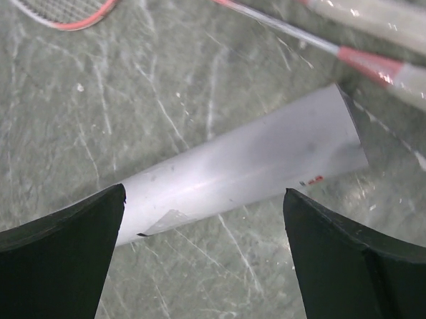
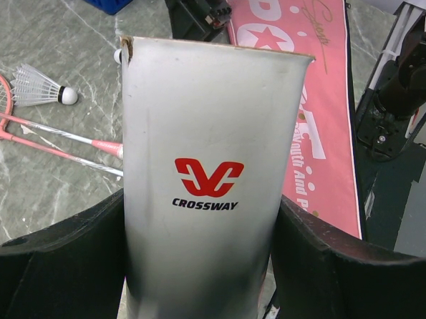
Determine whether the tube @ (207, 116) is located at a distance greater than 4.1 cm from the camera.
Yes.
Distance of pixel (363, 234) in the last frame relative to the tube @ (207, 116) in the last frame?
35.9 cm.
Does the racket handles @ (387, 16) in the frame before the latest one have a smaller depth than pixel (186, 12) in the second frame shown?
Yes.
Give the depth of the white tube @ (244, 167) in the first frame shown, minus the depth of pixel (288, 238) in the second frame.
11.1 cm.
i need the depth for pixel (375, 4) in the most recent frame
62.3 cm.
